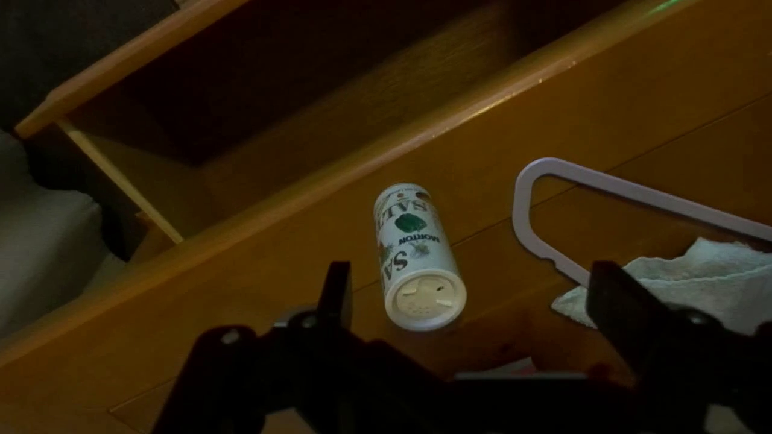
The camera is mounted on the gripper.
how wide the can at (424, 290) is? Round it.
The can at (424, 290) has a width of 4cm.
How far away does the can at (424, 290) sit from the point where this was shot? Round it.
The distance from the camera to the can at (424, 290) is 21cm.
